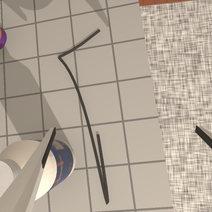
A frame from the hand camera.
[request] Camera-to-bottle at column 17, row 157 range?
[reply] Approx. 0.170 meters.
[request] what depth is pixel column 174, row 124 at
[reply] Approx. 0.284 meters.
[request] At what distance from the camera does pixel column 46, row 62 appear?
[reply] Approx. 0.311 meters.
[request] what depth is pixel column 83, row 181 at
[reply] Approx. 0.280 meters.
[request] What distance is pixel column 203, row 151 from the camera at?
[reply] Approx. 0.276 meters.
[request] What distance separates pixel column 209, row 23 from the camera?
[reply] Approx. 0.301 meters.
[request] i need the depth for pixel column 0, row 124
[reply] Approx. 0.302 meters.
